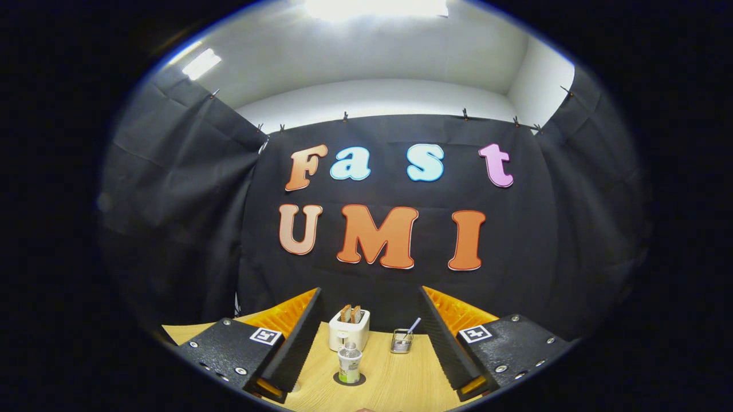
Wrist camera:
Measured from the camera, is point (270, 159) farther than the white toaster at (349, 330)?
Yes

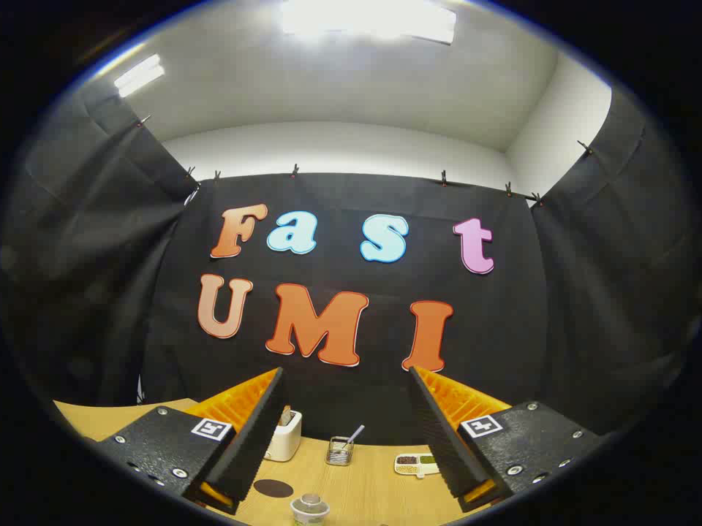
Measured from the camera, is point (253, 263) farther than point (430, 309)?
Yes

